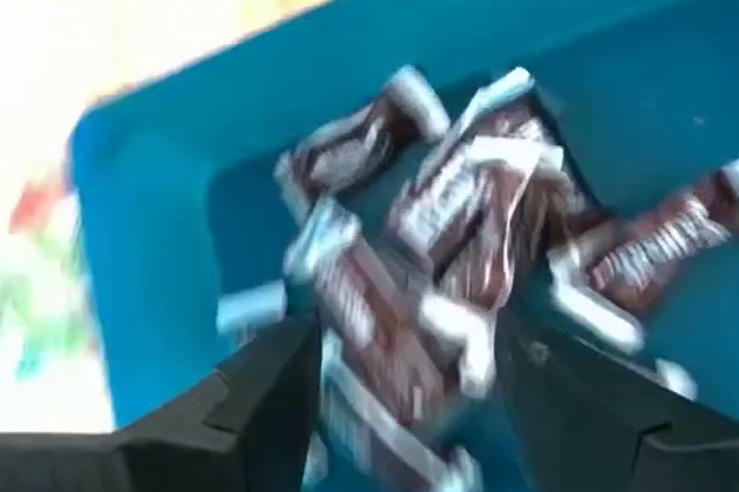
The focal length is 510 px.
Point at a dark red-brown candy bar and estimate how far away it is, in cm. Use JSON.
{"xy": [352, 146], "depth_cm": 20.3}
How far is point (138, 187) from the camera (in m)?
0.207
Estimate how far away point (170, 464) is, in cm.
4.1
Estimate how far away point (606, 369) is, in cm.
7.5
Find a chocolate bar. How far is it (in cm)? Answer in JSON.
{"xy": [614, 266], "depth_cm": 17.0}
